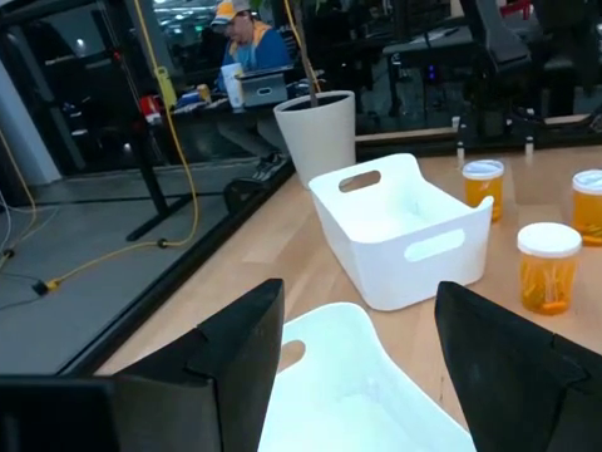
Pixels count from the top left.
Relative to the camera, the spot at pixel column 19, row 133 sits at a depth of 4.11 m.
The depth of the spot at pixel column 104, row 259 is 2.68 m.
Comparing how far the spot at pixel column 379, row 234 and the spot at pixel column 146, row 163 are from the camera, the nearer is the spot at pixel column 379, row 234.
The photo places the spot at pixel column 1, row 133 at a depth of 4.04 m.
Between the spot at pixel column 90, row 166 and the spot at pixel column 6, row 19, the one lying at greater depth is the spot at pixel column 90, row 166.
